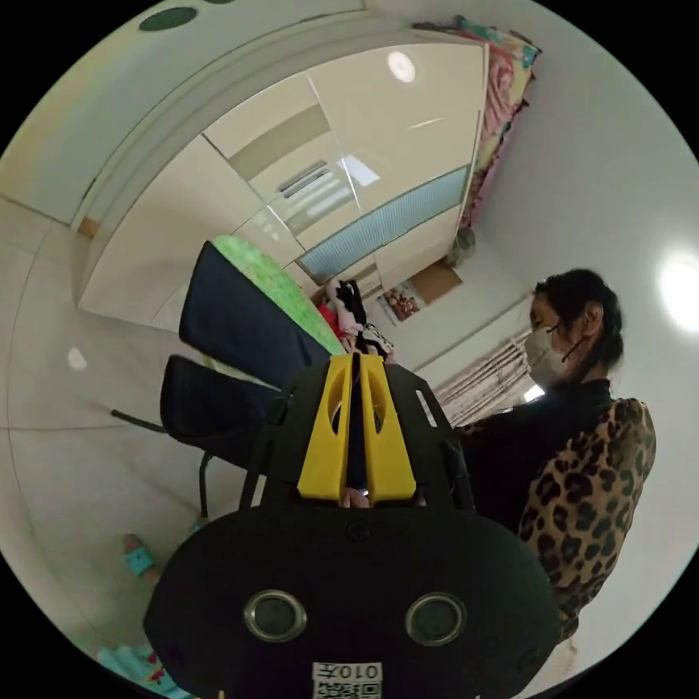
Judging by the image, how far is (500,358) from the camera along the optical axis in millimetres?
2292

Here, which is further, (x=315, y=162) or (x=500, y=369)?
(x=500, y=369)

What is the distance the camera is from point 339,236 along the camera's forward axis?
4.309 feet

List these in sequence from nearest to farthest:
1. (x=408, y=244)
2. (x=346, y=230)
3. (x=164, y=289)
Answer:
(x=164, y=289) < (x=346, y=230) < (x=408, y=244)

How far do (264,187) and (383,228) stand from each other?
3.077 ft

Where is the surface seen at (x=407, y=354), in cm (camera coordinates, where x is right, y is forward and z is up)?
(71.2, 273.9, -6.0)

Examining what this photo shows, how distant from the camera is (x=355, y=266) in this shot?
1738mm

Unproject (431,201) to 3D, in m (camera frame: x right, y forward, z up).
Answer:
(0.609, 1.421, 1.100)

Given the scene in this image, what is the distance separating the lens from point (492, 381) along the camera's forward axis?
2.29m

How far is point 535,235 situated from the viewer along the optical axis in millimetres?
1811

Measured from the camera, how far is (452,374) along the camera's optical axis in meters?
2.51

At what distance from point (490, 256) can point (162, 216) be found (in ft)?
11.28

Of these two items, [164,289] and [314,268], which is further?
[314,268]

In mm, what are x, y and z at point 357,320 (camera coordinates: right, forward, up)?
(63, 1776, 225)

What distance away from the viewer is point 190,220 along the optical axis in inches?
26.31

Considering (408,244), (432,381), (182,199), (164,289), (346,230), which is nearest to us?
(182,199)

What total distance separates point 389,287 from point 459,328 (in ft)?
3.32

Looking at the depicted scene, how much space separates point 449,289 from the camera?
2713 millimetres

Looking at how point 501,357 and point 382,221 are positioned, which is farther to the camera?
point 501,357

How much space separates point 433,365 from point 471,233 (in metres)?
1.57

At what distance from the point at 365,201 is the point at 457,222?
131.8cm

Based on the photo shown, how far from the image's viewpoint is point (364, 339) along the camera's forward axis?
2.30 metres

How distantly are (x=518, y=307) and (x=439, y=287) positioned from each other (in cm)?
108.6
